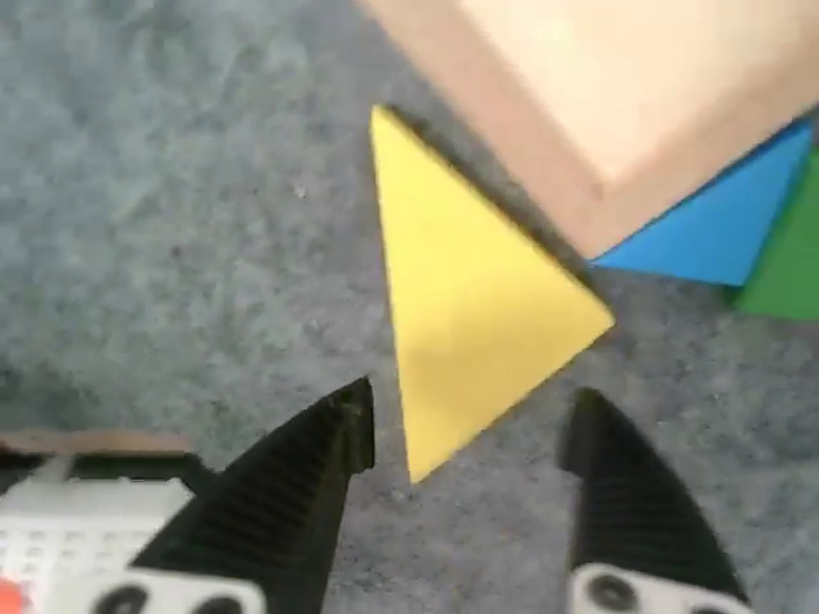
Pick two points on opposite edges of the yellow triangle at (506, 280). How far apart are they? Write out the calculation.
Actual size ≈ 4.5 cm
Endpoints: (390, 294), (584, 272)
Size in pixels = sqrt((584 - 390)^2 + (294 - 272)^2) = 195 px
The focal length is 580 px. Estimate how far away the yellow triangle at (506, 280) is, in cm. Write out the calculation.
Depth = focal length * actual size / size in pixels = 580 * 4.5 / 195 = 13.4 cm
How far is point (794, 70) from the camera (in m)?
0.104
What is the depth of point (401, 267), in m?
0.125
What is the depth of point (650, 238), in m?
0.119
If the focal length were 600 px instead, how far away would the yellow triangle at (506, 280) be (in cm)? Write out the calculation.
Depth = focal length * actual size / size in pixels = 600 * 4.5 / 195 = 13.8 cm
